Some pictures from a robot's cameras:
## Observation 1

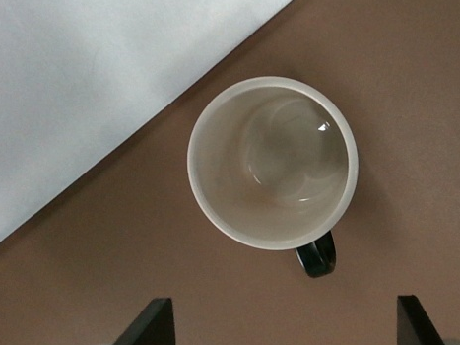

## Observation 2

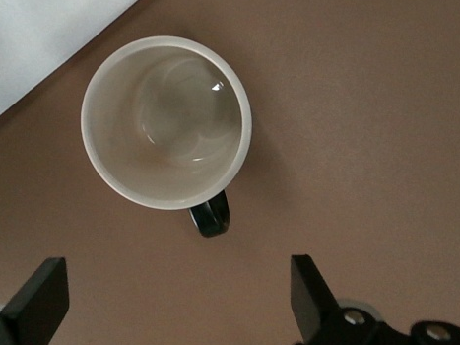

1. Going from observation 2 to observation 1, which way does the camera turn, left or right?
left
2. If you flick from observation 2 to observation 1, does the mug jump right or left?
right
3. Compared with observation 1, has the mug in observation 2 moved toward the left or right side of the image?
left
